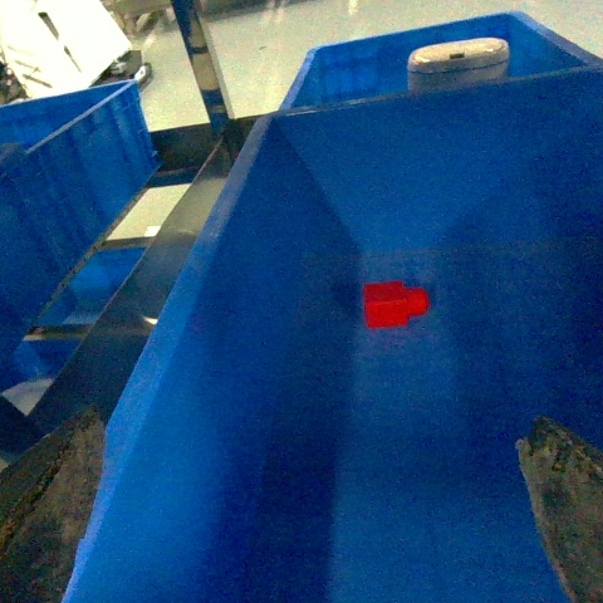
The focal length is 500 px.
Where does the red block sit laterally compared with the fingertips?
right by 10.2 cm
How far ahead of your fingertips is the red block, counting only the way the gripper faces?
32.6 cm
